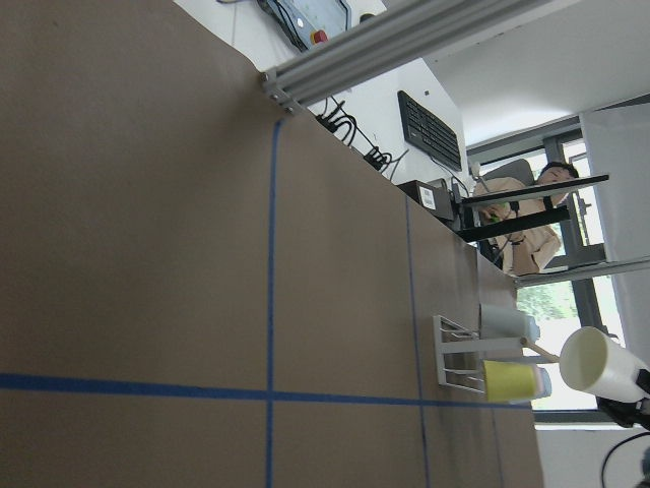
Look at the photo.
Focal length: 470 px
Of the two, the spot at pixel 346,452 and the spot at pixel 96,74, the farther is the spot at pixel 346,452.
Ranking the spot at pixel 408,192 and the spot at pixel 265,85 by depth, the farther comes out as the spot at pixel 408,192.
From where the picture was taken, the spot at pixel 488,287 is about 1315 mm away.
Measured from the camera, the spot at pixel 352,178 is 782 mm away.
